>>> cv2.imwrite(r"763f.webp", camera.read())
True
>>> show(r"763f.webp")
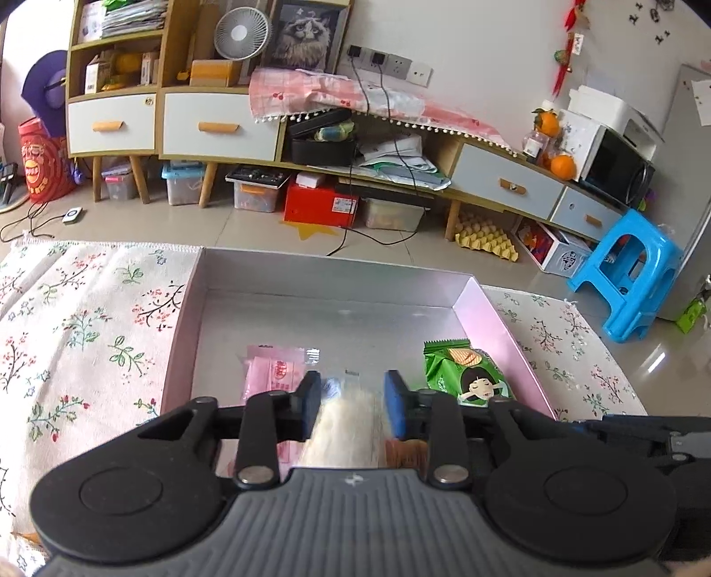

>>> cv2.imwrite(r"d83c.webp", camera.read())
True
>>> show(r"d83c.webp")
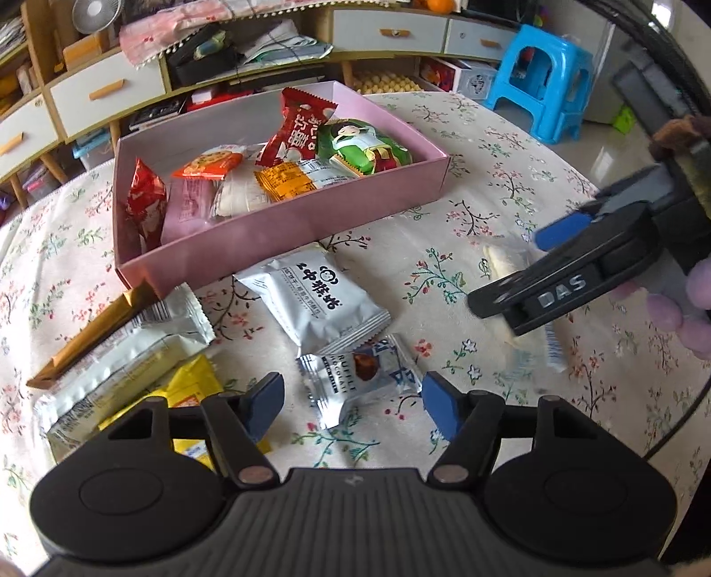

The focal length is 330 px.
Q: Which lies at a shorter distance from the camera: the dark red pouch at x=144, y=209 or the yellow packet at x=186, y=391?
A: the yellow packet
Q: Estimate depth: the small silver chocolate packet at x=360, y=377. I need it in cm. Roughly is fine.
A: 16 cm
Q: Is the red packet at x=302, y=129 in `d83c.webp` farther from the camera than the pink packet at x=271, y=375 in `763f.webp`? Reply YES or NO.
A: YES
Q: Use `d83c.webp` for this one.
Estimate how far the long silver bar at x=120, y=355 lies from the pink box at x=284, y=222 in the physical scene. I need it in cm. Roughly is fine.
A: 13 cm
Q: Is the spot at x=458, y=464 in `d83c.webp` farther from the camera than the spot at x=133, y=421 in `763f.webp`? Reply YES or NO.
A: NO
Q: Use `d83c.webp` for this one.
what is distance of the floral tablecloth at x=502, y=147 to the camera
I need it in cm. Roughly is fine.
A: 35 cm
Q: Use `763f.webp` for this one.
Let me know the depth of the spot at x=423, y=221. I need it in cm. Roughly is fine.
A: 125 cm
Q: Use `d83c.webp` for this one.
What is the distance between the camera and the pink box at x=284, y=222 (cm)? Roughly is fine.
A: 20 cm
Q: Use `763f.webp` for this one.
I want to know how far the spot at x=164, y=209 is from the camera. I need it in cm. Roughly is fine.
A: 95 cm
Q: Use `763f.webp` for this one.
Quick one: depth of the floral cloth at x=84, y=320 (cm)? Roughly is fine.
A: 21 cm
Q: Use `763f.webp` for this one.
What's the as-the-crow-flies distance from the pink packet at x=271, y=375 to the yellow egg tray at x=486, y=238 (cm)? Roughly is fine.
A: 123 cm
